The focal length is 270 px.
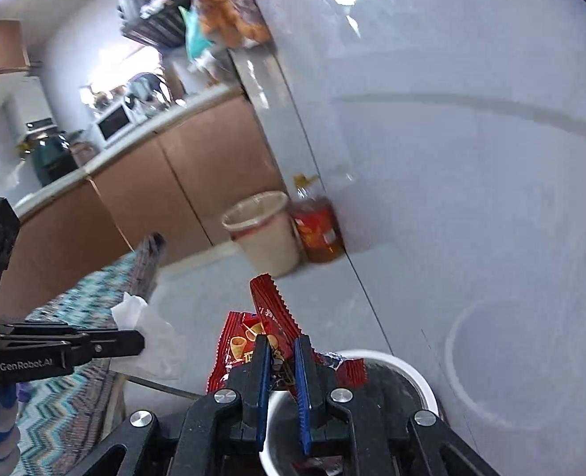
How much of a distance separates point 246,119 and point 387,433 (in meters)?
1.232

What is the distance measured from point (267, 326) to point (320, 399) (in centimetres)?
5.5

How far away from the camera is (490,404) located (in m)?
0.162

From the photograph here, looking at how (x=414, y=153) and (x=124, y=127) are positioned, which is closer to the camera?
(x=414, y=153)

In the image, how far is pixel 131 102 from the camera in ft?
3.939

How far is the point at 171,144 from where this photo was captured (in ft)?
3.696

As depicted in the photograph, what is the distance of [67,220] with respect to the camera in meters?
0.906

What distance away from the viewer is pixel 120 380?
0.227m

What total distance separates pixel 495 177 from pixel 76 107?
7.619ft

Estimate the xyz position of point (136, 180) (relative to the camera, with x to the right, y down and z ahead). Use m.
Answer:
(-0.763, -0.308, 1.178)

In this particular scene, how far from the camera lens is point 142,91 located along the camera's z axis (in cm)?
120.6

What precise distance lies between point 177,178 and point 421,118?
122.7 centimetres

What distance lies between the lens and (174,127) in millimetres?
1090

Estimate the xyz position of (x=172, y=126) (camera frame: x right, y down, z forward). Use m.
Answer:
(-0.535, -0.526, 1.086)

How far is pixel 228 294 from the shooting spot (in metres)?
1.130

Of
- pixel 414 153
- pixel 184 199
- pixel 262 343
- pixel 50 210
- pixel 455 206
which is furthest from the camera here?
pixel 184 199

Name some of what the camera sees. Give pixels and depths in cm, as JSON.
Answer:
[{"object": "red snack wrapper", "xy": [272, 316], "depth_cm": 12.5}]

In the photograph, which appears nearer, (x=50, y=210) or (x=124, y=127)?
(x=50, y=210)
